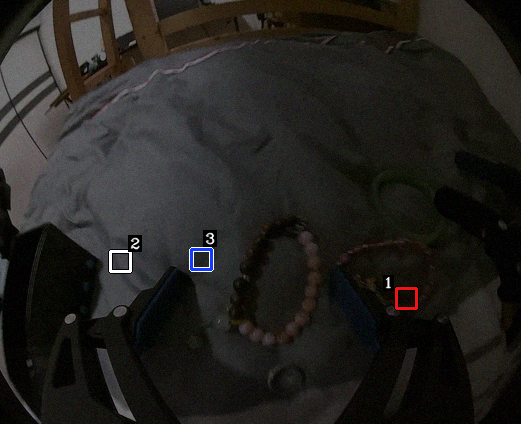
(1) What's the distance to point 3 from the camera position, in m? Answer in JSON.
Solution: {"result_m": 0.108}
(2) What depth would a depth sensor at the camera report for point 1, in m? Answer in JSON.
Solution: {"result_m": 0.096}
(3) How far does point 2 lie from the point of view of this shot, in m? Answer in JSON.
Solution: {"result_m": 0.116}
